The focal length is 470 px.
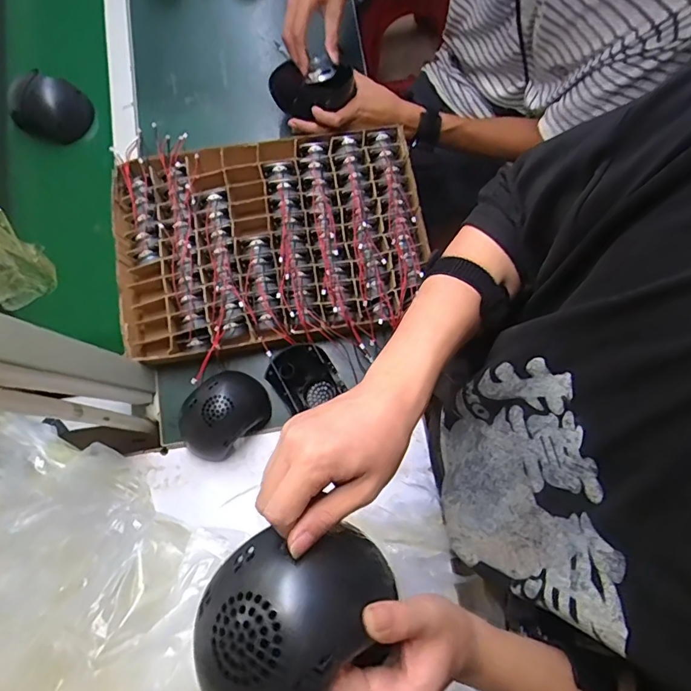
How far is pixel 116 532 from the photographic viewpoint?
20.52 inches

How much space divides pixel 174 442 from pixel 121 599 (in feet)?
0.841

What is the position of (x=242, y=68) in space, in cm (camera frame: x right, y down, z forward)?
(-18.1, -48.6, 82.0)

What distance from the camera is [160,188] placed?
2.350 feet

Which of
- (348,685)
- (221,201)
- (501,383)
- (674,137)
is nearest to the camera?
(674,137)

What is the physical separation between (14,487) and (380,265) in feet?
1.871

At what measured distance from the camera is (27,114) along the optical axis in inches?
29.73

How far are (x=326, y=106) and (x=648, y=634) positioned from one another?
0.721 meters

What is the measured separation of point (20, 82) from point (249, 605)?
87.8 centimetres

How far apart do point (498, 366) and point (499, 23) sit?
2.316ft

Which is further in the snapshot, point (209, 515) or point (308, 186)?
point (308, 186)

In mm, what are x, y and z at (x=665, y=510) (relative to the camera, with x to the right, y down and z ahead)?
(167, 86, 244)

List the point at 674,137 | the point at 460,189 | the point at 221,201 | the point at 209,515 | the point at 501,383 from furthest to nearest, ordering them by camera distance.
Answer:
the point at 460,189 → the point at 221,201 → the point at 209,515 → the point at 501,383 → the point at 674,137

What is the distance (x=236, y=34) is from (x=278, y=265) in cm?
47.8

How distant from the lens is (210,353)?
66.5 centimetres

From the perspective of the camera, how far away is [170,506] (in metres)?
0.658

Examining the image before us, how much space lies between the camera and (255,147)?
72.7 cm

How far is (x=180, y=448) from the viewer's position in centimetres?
68.2

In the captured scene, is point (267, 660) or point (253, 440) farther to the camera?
point (253, 440)

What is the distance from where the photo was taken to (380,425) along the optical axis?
11.51 inches

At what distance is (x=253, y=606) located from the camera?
0.258 meters

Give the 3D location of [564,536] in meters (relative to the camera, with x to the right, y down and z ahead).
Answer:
(0.154, 0.134, 0.328)
